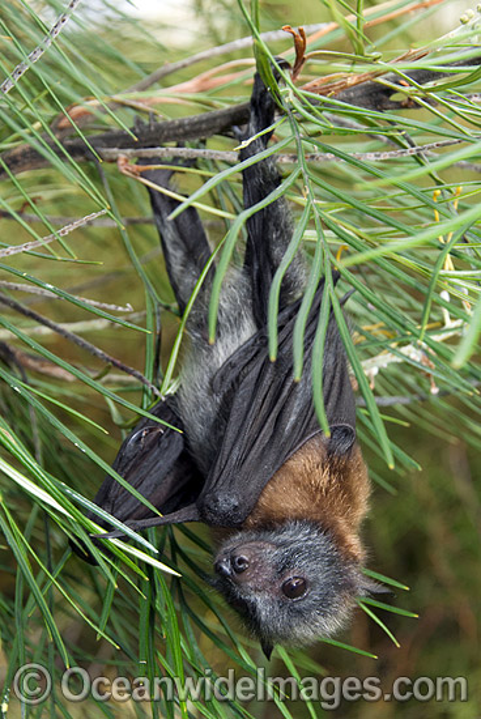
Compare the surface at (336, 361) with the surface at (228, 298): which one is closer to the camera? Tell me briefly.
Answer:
Going with the surface at (336, 361).
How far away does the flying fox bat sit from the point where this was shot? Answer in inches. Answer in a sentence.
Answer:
I'd estimate 23.2 in.
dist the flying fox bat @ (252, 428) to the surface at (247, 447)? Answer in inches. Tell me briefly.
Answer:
Straight line: 0.4 in.
